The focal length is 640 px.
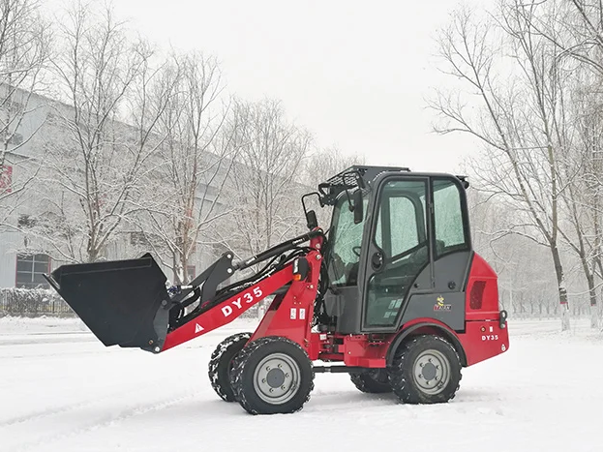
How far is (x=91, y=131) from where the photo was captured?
2552cm

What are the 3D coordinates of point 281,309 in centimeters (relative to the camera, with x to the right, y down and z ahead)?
(-23, 96, 743)

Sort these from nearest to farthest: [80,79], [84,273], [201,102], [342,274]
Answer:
[84,273] < [342,274] < [80,79] < [201,102]

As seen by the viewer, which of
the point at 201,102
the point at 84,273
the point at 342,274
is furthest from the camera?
the point at 201,102

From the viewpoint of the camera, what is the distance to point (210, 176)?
123ft

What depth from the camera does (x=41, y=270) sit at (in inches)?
1437

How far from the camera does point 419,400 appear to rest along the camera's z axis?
7.46 meters

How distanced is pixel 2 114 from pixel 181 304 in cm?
2350

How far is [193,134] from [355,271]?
24.0 m

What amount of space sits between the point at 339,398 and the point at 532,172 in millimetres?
20466

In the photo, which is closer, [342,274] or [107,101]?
[342,274]

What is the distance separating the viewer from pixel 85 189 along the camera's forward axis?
25.2m

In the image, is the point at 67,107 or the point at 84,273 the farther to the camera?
the point at 67,107

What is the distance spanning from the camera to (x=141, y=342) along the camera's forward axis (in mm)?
6823

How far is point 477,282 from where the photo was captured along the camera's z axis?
8.06m

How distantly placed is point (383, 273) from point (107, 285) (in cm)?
315

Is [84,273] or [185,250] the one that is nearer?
[84,273]

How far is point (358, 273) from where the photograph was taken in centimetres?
755

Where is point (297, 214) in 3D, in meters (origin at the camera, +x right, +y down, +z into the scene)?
(-0.23, -0.70, 38.97)

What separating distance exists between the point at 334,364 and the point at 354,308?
3.45 feet

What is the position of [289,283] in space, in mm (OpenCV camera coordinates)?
(-138, 678, 7634)

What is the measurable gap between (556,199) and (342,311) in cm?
1965

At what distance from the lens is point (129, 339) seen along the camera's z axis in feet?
22.3
